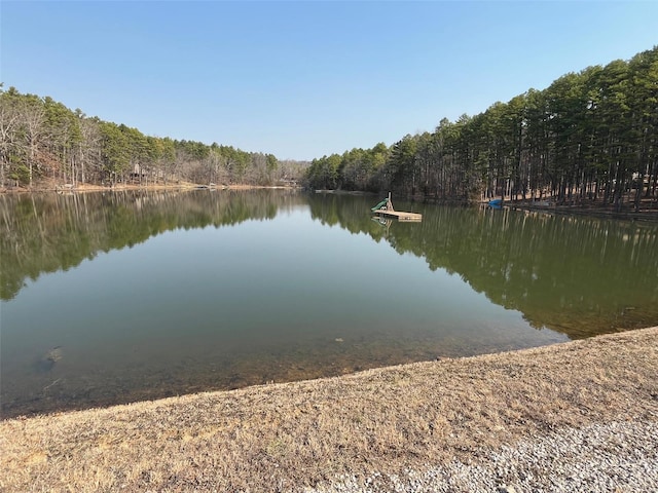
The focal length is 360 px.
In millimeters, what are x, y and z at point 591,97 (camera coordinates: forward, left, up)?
(35469, -25732, 14654)

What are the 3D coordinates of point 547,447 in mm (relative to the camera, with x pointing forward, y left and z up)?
(3898, -2352, -2164)

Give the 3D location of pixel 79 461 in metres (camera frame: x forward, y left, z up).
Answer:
(3.70, 2.55, -2.20)

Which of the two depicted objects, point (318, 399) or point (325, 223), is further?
point (325, 223)

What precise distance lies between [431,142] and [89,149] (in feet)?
206

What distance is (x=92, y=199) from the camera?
50000 millimetres

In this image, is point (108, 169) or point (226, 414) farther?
point (108, 169)

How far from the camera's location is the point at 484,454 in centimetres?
378

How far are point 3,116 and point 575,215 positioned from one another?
7342cm

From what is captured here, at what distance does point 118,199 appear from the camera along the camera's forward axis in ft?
172

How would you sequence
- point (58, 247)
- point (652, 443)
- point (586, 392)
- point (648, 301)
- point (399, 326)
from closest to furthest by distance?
point (652, 443) → point (586, 392) → point (399, 326) → point (648, 301) → point (58, 247)

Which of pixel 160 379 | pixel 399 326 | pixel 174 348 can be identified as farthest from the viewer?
pixel 399 326

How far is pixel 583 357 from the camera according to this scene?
20.7 feet

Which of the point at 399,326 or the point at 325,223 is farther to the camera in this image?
the point at 325,223

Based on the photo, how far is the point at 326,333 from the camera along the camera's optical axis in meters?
9.10

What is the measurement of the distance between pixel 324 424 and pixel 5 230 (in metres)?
28.1

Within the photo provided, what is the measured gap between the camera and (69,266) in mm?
15398

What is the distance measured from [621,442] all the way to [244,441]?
4144mm

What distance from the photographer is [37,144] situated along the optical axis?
57.8 m

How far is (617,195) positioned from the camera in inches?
1313

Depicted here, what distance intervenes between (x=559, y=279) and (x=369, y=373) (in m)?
11.5

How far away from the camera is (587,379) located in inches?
214

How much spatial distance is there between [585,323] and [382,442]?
876cm
